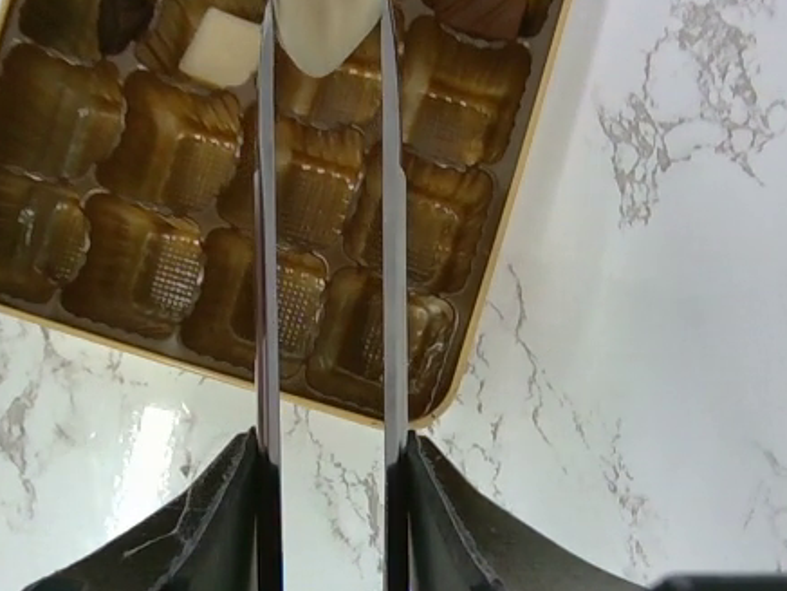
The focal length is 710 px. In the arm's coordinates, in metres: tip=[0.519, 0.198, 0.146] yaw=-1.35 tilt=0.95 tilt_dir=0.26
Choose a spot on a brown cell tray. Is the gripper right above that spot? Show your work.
Brown cell tray: pixel (94, 221)
Going straight down, the gripper lands at: (354, 434)
Error right in the picture ≈ -0.086 m
Error up in the picture ≈ 0.074 m
Picture right, in the arm's axes = (cos(yaw), sin(yaw)) = (cos(-1.35), sin(-1.35)) = (0.219, -0.976)
Picture up, in the arm's axes = (-sin(yaw), cos(yaw)) = (0.976, 0.219)
Move = error right × picture right + error up × picture up = -0.086 × (0.219, -0.976) + 0.074 × (0.976, 0.219) = (0.053, 0.100) m
Target = tip + move = (0.519, 0.198) + (0.053, 0.100) = (0.572, 0.298) m
Length of the move = √(0.053² + 0.100²) = 0.113 m
Lined up (within 0.02 m)? 0.113 ≥ 0.02, so no
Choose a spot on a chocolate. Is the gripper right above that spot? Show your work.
Chocolate: pixel (479, 9)
Going straight down, the gripper lands at: (354, 434)
Error right in the picture ≈ 0.048 m
Error up in the picture ≈ 0.154 m
Picture right, in the arm's axes = (cos(yaw), sin(yaw)) = (cos(-1.35), sin(-1.35)) = (0.219, -0.976)
Picture up, in the arm's axes = (-sin(yaw), cos(yaw)) = (0.976, 0.219)
Move = error right × picture right + error up × picture up = 0.048 × (0.219, -0.976) + 0.154 × (0.976, 0.219) = (0.161, -0.013) m
Target = tip + move = (0.519, 0.198) + (0.161, -0.013) = (0.680, 0.185) m
Length of the move = √(0.161² + (-0.013)²) = 0.162 m
Lined up (within 0.02 m)? 0.162 ≥ 0.02, so no
